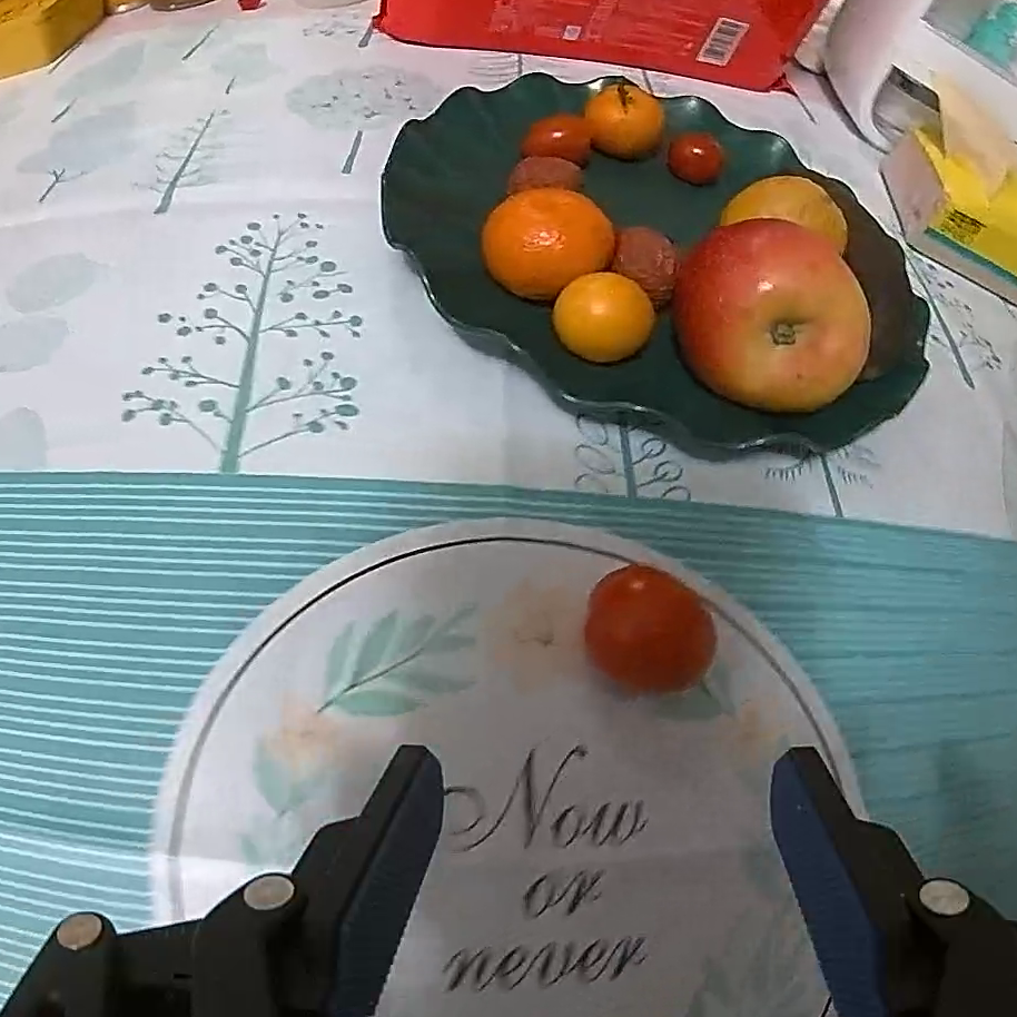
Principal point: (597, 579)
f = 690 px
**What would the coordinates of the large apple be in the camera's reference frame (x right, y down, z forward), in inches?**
(2.2, -3.5, 7.9)

